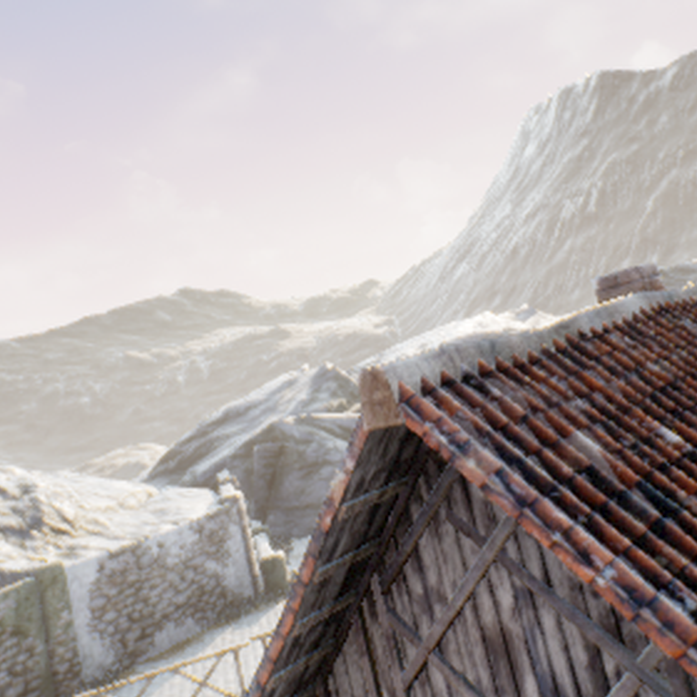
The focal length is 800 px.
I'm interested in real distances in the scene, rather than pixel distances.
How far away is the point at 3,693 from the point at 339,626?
18.1 m

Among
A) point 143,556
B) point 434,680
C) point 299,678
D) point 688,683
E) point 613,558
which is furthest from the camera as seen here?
point 143,556

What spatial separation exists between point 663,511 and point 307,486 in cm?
3149

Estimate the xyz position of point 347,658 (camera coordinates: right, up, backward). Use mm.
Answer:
(21, -2061, -5953)

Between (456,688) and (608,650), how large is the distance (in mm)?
1150

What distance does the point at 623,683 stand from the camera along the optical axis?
4.44 metres

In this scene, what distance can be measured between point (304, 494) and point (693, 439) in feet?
101

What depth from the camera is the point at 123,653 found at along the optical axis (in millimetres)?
23095

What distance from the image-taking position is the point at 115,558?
23.3m

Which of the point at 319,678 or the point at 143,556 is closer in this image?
the point at 319,678

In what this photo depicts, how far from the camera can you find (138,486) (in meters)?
39.8

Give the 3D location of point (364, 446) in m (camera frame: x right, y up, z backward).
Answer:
(0.11, -0.51, -4.60)

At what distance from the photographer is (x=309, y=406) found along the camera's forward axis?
41.5 meters

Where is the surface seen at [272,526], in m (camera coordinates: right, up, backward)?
(-3.06, -7.20, -35.92)

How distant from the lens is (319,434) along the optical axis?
3682cm

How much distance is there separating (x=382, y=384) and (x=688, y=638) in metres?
1.82

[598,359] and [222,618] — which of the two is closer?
[598,359]

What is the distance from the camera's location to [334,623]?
5792 mm

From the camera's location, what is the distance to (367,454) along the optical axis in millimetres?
4680

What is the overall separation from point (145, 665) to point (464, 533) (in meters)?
20.1

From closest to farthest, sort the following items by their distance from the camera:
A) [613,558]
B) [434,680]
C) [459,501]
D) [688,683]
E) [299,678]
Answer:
[613,558], [688,683], [459,501], [434,680], [299,678]

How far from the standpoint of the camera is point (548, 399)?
15.8ft
